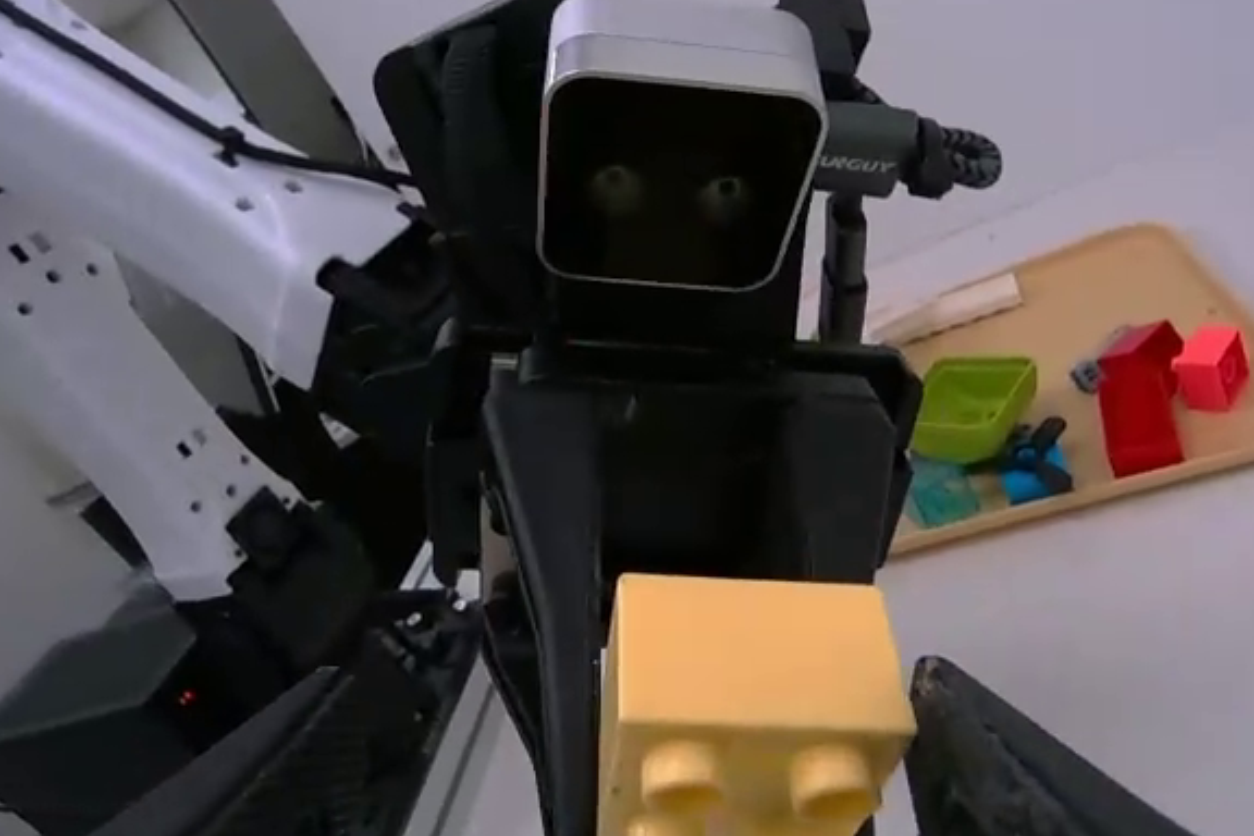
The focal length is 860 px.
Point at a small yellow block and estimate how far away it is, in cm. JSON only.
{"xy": [756, 734], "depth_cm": 8.8}
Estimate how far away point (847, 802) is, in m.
0.091
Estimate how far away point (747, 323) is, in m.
0.179
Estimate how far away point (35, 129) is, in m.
0.271
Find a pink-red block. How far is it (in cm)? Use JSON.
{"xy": [1211, 366], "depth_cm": 42.8}
